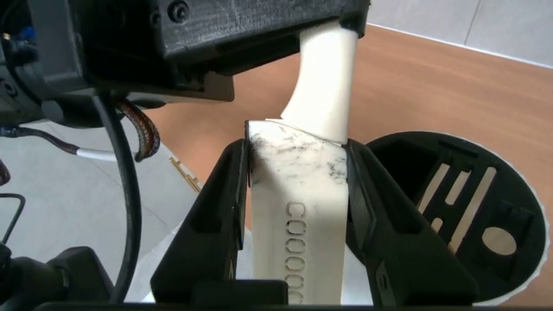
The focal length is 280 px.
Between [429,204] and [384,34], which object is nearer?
[429,204]

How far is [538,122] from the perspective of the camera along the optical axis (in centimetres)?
47.1

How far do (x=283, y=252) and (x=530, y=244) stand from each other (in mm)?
184

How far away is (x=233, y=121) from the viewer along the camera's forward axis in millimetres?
641

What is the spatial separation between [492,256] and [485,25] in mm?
540

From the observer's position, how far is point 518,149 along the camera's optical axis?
44.8 cm

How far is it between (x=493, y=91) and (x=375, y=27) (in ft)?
1.142

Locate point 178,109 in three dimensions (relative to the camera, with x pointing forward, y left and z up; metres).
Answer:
(0.718, 0.247, 0.115)

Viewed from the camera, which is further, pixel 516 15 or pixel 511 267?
pixel 516 15

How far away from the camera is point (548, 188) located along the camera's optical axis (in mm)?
397

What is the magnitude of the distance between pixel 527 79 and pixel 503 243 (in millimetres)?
511

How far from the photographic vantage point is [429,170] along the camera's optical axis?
24.1 cm

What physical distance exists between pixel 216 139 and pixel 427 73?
1.569 ft

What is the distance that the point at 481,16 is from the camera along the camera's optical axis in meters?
0.535

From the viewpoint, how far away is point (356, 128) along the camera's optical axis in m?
0.544

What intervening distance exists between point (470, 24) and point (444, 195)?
20.19 inches

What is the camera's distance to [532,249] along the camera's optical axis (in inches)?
7.41

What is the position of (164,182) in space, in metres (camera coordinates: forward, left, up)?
(1.161, 0.457, -0.118)

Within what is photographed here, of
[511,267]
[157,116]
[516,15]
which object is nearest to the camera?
[511,267]

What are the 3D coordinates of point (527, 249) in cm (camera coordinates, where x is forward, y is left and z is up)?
(18.9, -17.1, -6.5)

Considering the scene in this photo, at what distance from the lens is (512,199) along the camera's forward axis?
20.9 centimetres

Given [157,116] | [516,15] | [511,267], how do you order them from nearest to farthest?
1. [511,267]
2. [516,15]
3. [157,116]

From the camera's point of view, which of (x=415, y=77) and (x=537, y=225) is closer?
(x=537, y=225)
